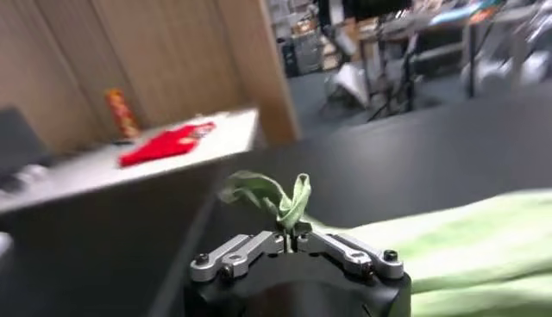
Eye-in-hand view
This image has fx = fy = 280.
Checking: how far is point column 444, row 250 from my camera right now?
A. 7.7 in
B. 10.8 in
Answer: B
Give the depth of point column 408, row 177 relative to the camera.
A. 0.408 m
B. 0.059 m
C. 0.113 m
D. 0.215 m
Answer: A
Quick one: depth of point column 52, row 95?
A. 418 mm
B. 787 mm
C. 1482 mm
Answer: C
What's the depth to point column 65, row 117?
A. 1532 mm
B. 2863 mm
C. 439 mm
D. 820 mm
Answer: A
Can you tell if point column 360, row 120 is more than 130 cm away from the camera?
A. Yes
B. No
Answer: A
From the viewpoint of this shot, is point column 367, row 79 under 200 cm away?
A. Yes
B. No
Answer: B
